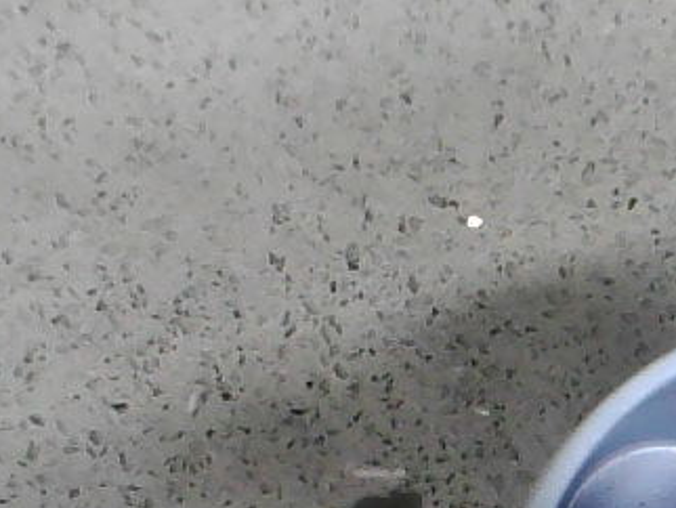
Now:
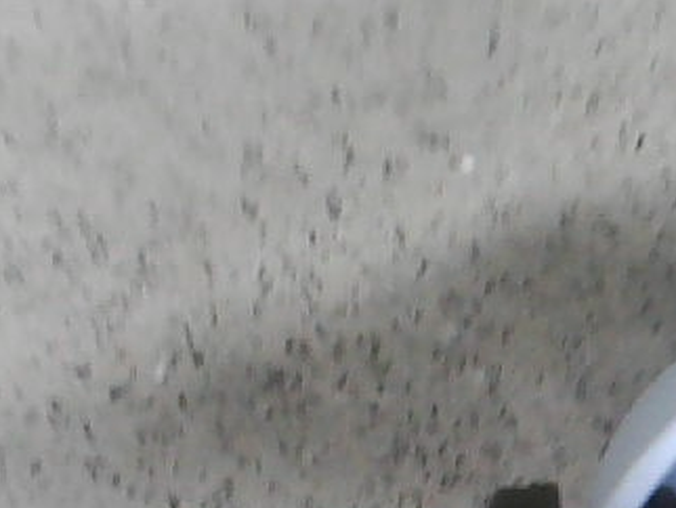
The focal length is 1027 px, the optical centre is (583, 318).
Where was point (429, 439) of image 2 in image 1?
[438, 470]
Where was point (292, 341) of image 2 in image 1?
[313, 380]
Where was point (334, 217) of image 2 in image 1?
[353, 269]
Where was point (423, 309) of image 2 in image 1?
[433, 351]
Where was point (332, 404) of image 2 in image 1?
[349, 437]
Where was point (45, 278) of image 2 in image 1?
[89, 322]
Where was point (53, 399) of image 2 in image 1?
[92, 433]
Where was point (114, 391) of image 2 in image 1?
[148, 425]
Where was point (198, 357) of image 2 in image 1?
[226, 395]
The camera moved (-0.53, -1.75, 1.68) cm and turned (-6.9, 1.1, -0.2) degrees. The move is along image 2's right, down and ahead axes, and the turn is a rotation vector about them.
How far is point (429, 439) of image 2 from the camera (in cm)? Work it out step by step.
Same point in image 1: (438, 470)
Lens distortion: small
With the camera's turn undone = (438, 470) rotated by (6.9, -1.1, 0.2) degrees = (419, 345)
Shift in y = 345 − 439 = -94 px
Pixels from centre = 345 − 318 = 27 px
Depth = (focal length × move down − pixels from centre × move ahead) ÷ shift = (1027 × (-1.75) − 27 × 1.68) ÷ (-94) = (-1797.25 − 45.36) ÷ (-94) = -1842.61 ÷ (-94) = 19.6 cm
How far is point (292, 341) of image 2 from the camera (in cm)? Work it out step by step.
Same point in image 1: (313, 380)
Lens distortion: small
With the camera's turn undone = (313, 380) rotated by (6.9, -1.1, 0.2) degrees = (292, 255)
Shift in y = 255 − 341 = -86 px
Pixels from centre = 255 − 318 = -63 px
Depth = (focal length × move down − pixels from centre × move ahead) ÷ shift = (1027 × (-1.75) − (-63) × 1.68) ÷ (-86) = (-1797.25 − (-105.84)) ÷ (-86) = -1691.41 ÷ (-86) = 19.7 cm
